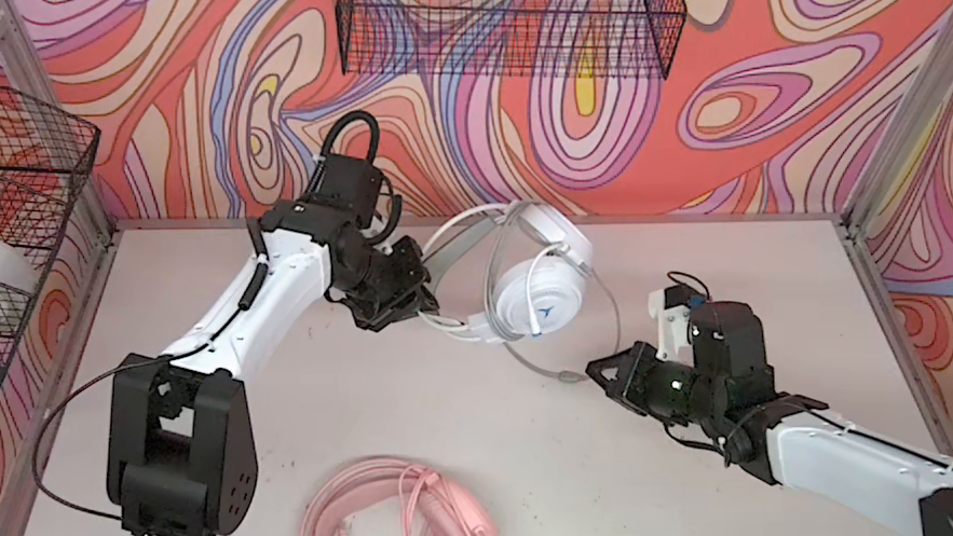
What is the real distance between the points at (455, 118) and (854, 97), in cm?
57.3
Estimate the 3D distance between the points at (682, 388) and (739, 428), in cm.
9.6
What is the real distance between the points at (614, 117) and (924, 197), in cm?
45.7
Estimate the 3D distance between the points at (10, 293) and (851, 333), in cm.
104.1
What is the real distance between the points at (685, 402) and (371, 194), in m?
0.384
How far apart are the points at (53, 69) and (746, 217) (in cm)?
106.2
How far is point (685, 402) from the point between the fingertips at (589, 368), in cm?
14.6
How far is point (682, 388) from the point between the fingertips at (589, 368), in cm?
14.9
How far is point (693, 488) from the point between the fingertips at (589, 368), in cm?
20.0
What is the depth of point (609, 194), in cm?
125.8
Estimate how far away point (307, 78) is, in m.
1.102
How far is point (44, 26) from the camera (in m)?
1.013
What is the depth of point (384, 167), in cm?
120.9
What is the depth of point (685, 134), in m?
1.180
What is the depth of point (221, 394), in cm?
54.4
